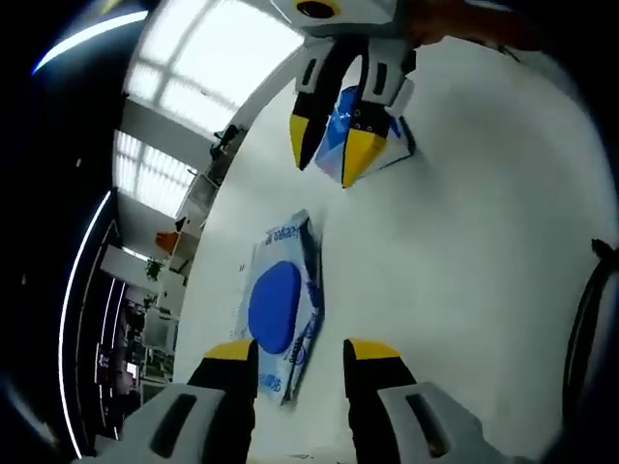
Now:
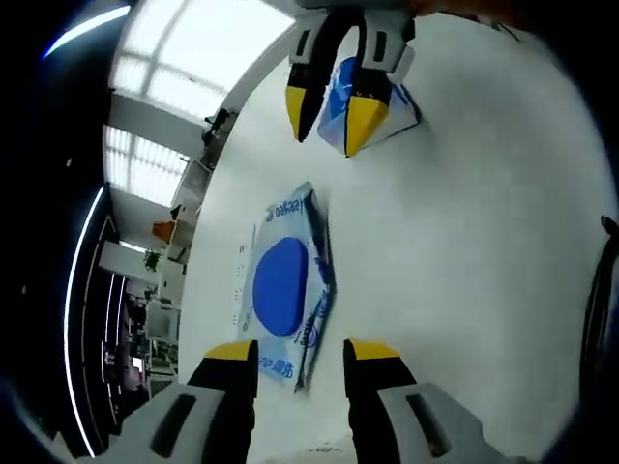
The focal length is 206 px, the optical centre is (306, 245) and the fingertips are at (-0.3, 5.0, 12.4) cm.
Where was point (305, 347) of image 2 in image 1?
[293, 364]
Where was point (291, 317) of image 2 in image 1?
[282, 336]
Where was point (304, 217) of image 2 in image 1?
[299, 244]
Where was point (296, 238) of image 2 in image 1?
[291, 262]
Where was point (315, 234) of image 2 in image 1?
[308, 259]
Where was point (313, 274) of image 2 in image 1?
[304, 297]
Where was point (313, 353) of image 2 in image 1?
[301, 370]
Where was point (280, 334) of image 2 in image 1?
[272, 352]
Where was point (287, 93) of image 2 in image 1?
[291, 122]
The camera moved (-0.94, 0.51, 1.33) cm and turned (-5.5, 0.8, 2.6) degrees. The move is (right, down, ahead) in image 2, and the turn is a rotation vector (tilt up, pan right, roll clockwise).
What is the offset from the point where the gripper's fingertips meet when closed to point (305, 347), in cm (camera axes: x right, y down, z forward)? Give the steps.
In image 1: (293, 364)
Lens distortion: too large to triangulate
Depth ≈ 17.4 cm
Right of the camera ≈ -0.1 cm
Down from the camera ≈ 9.4 cm
From the fingertips = (right, down, depth) − fingertips = (-0.1, 9.4, 17.4) − (-0.3, 5.0, 12.4) = (0.2, 4.4, 5.0) cm
Would closing now pinch that exact spot? no
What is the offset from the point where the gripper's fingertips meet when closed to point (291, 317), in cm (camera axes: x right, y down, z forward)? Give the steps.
In image 1: (282, 336)
Lens distortion: small
With the camera's turn undone = (282, 336) rotated by (5.5, -0.8, -2.6) degrees = (284, 314)
Disparity in x = 284 − 291 = -7 px, too small to triangulate
Depth ≈ 19.7 cm
Right of the camera ≈ -1.5 cm
Down from the camera ≈ 7.2 cm
From the fingertips = (right, down, depth) − fingertips = (-1.5, 7.2, 19.7) − (-0.3, 5.0, 12.4) = (-1.2, 2.2, 7.3) cm
Would closing now pinch that exact spot? no
